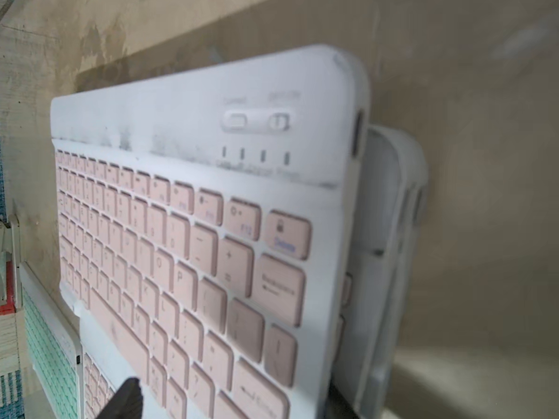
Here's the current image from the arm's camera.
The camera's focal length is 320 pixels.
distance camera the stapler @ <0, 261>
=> 419 mm
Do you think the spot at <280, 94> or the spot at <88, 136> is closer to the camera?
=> the spot at <280, 94>
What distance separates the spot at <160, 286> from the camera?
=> 125 mm
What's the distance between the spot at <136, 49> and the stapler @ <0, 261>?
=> 457 mm
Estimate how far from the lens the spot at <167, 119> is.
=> 112 mm
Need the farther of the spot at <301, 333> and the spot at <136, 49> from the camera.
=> the spot at <136, 49>
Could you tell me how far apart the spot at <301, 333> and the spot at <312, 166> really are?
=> 38 mm
